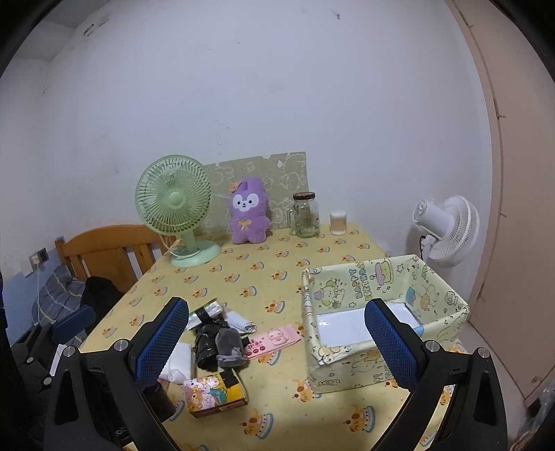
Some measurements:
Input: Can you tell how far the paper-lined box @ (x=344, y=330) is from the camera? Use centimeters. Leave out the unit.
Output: 29.9
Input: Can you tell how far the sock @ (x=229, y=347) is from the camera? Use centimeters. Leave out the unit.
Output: 25.7
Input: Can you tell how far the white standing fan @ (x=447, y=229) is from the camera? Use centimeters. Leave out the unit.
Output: 60.7
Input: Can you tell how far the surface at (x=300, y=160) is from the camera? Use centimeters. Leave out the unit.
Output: 74.0
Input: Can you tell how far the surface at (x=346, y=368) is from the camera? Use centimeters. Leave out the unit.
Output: 18.0
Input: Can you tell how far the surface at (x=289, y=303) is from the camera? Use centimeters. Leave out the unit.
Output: 40.2
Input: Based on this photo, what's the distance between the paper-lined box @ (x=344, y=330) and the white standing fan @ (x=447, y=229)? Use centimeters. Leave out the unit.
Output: 64.1
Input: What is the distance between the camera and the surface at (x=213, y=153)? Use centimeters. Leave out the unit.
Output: 72.8
